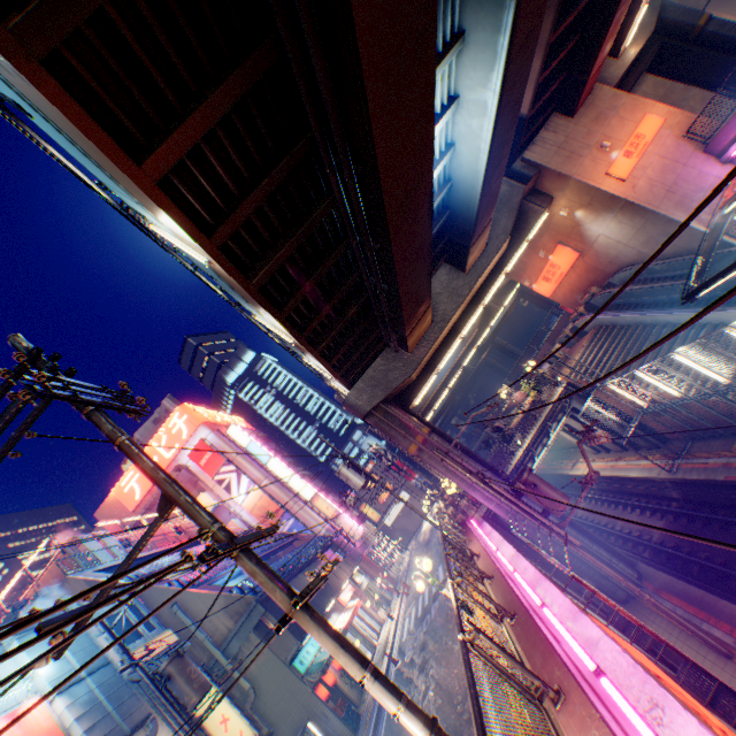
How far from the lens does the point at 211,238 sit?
22.8 ft

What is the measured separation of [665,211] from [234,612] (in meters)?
30.2

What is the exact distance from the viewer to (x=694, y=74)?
24000mm

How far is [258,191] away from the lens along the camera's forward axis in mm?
7074

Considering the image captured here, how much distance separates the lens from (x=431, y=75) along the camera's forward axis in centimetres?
723

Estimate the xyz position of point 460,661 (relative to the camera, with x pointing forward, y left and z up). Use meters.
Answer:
(11.34, -2.85, -9.06)

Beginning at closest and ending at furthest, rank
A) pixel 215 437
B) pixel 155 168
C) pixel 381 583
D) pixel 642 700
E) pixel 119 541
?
pixel 642 700 → pixel 155 168 → pixel 119 541 → pixel 381 583 → pixel 215 437

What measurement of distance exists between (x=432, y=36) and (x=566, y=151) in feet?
60.2

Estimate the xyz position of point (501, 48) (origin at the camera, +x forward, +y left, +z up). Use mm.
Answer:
(9406, -3424, 8157)

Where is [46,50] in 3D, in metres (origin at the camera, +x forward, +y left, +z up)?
(3.87, 3.38, 3.34)

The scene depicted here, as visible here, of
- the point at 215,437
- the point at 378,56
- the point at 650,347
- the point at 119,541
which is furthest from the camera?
the point at 215,437

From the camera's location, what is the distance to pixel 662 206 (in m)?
19.0

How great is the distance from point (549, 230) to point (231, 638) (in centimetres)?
3018

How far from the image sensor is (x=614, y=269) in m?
23.9

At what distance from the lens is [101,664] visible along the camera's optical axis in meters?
13.7

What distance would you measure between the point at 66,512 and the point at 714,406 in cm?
8453

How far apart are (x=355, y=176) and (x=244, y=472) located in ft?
134

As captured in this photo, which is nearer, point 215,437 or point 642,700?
point 642,700

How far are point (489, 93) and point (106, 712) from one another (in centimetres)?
2317

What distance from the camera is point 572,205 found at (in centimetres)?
2170

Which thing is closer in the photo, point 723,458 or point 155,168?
point 155,168

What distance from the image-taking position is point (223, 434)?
148 ft

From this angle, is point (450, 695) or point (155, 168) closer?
point (155, 168)
